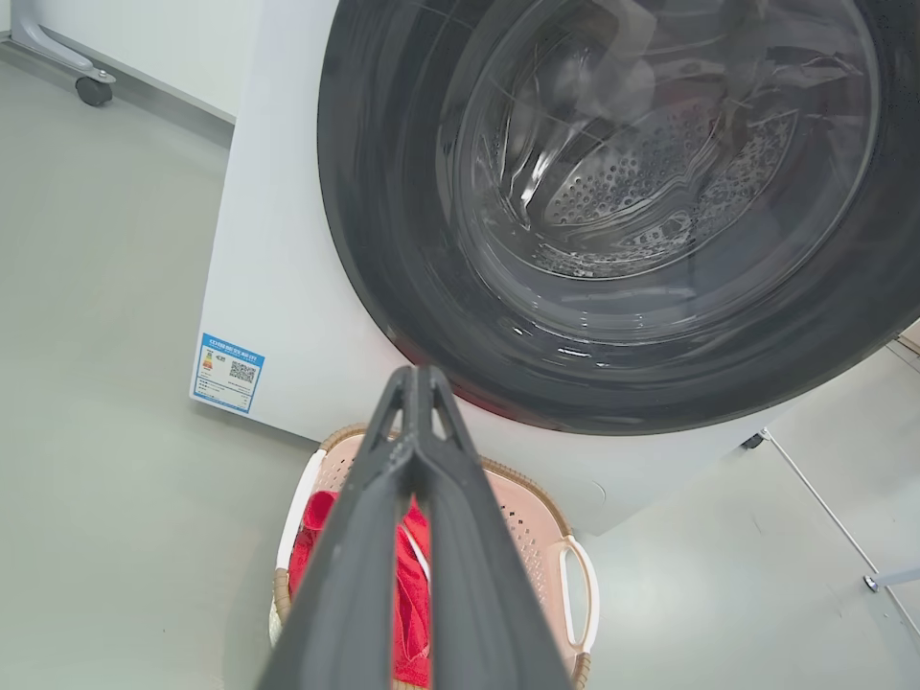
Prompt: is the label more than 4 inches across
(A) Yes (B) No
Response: (B) No

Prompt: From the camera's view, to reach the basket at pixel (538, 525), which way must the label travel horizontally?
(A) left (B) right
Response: (B) right

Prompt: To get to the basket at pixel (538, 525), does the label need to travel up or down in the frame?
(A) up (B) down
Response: (B) down

